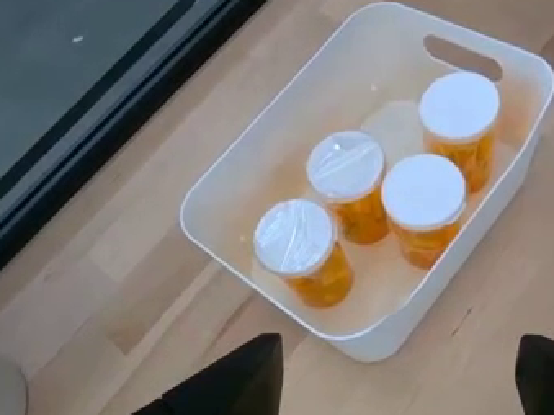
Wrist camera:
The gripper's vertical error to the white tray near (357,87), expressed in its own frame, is 0.053 m up.
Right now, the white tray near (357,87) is 0.305 m from the gripper tips.
